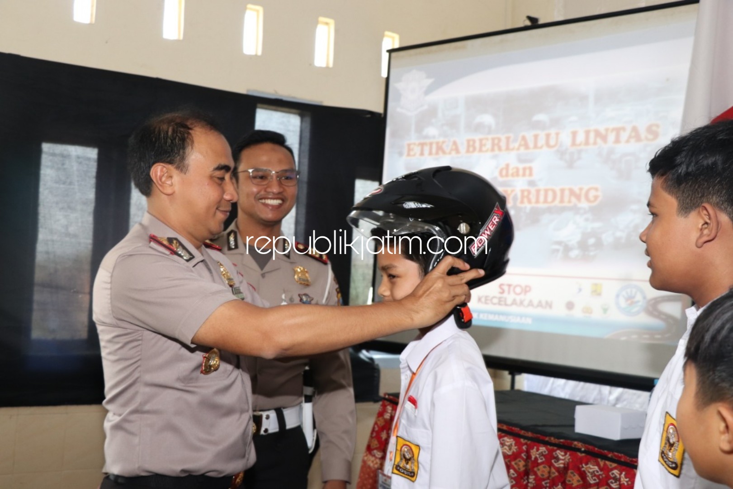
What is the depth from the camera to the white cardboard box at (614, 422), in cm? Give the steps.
Edge pixels: (574, 417), (644, 427)
True size parallel to the image plane ≈ 25.3 cm
Size in pixels = √((644 − 574)² + (427 − 417)²) = 71 px
Focal length ≈ 680 px
Depth = focal length × true size ÷ size in pixels = 680 × 25.3 ÷ 71 = 242.3 cm
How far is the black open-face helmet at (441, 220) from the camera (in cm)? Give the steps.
Edge pixels: (372, 191), (504, 274)
True size parallel to the image plane ≈ 36.7 cm
Size in pixels = √((504 − 372)² + (274 − 191)²) = 156 px
Depth = focal length × true size ÷ size in pixels = 680 × 36.7 ÷ 156 = 160.0 cm
